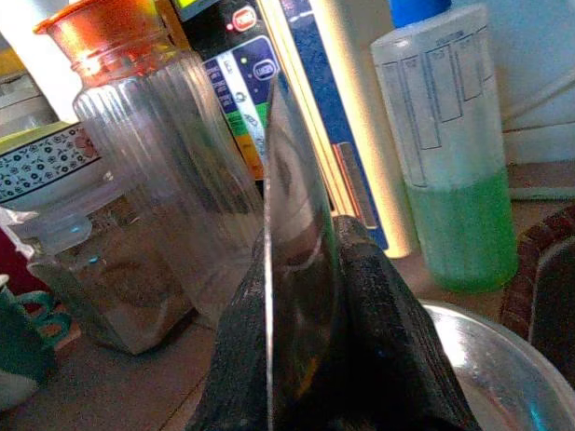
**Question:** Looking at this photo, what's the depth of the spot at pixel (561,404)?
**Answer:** Approx. 0.15m.

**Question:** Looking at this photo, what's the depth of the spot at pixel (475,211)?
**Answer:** Approx. 0.23m.

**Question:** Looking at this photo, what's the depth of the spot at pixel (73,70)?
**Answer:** Approx. 0.25m.

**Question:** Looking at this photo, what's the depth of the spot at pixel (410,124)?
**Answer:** Approx. 0.21m.

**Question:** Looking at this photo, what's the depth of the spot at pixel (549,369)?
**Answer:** Approx. 0.16m.

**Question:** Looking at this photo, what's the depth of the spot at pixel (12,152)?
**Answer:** Approx. 0.26m.

